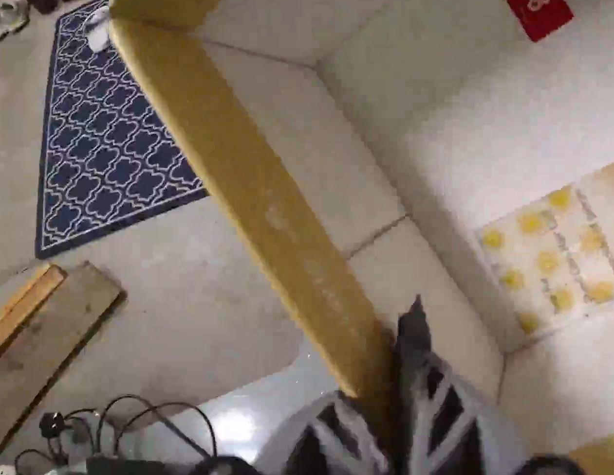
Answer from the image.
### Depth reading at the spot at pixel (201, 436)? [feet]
3.2 ft

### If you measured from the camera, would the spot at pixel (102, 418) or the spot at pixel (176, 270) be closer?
The spot at pixel (102, 418)

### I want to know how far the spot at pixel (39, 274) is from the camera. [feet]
4.3 ft

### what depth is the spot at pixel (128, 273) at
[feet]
4.3 ft

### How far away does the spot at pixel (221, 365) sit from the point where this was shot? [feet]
3.7 ft

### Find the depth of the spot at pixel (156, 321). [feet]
4.0 ft

